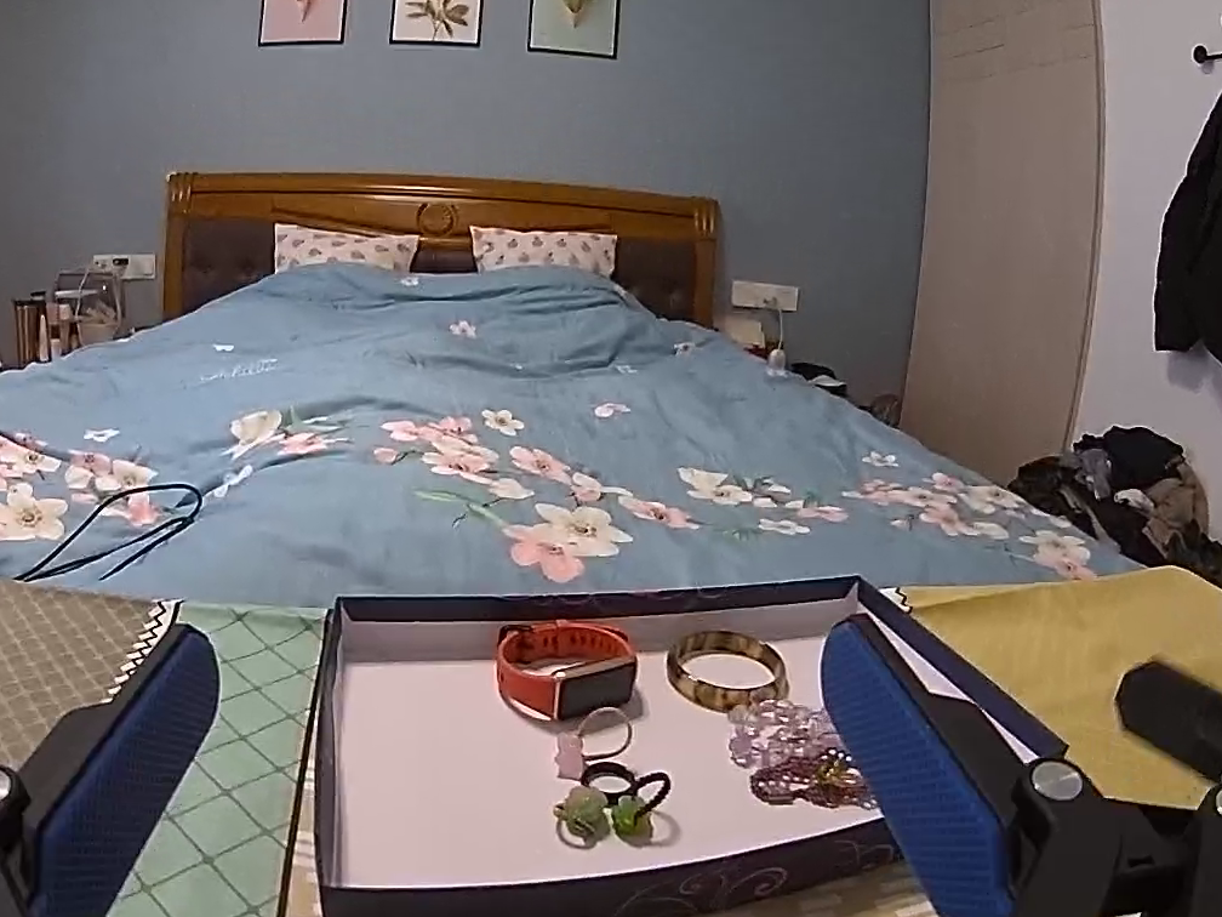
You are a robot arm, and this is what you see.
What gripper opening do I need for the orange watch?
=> 6.3 centimetres
